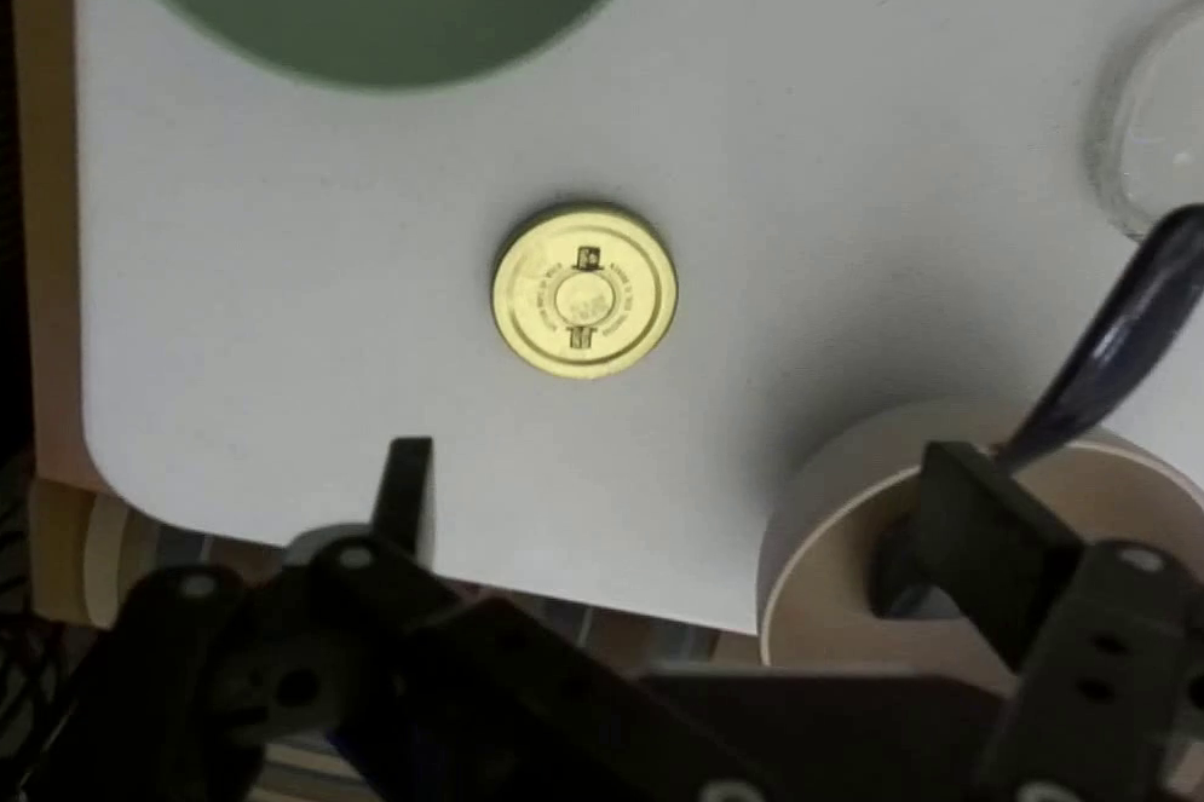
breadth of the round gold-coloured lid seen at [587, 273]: 6.5 cm
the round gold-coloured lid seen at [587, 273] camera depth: 31.0 cm
